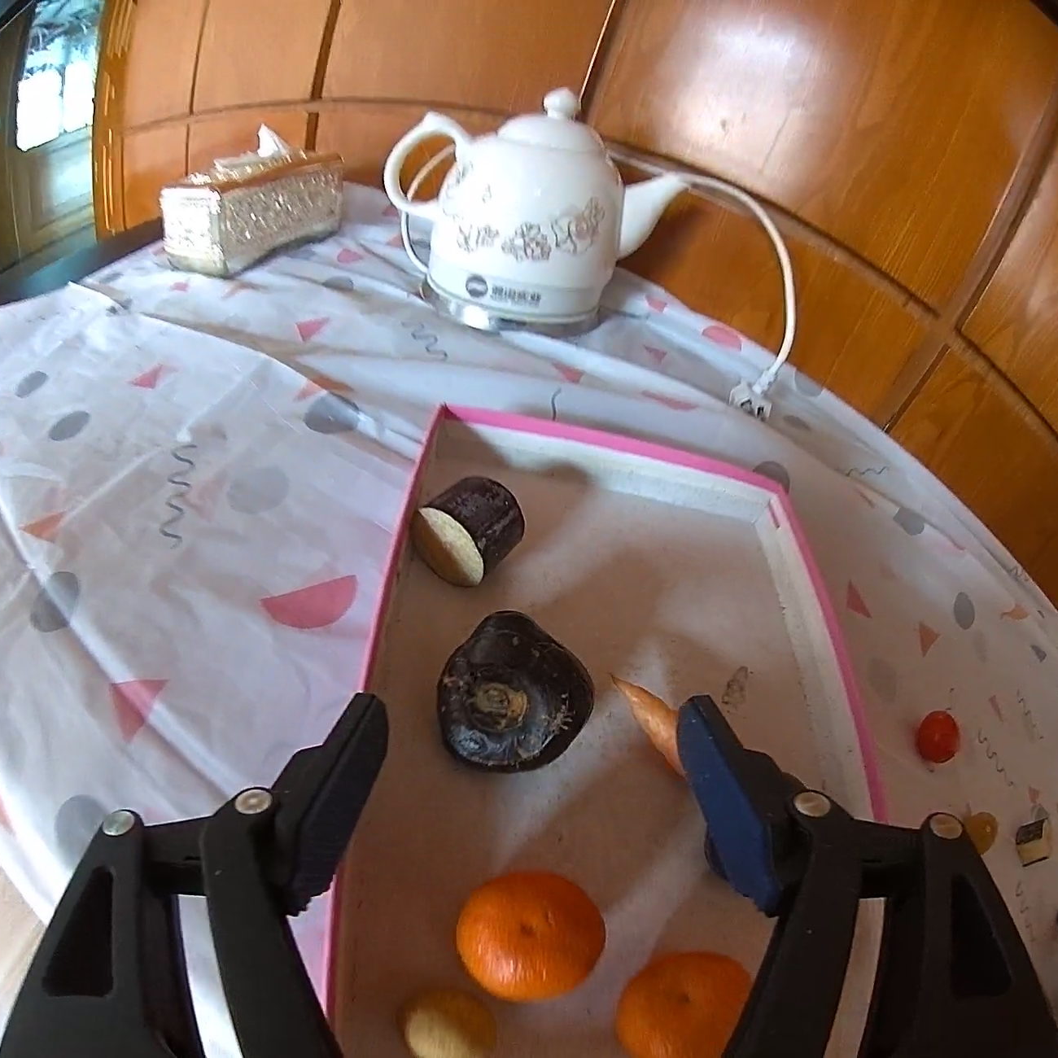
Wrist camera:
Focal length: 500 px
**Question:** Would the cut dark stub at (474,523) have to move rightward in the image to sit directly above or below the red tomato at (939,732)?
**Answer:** yes

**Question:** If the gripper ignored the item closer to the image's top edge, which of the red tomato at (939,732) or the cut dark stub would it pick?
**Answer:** the red tomato

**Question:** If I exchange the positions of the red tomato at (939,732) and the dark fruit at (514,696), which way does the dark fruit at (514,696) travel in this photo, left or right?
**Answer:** right

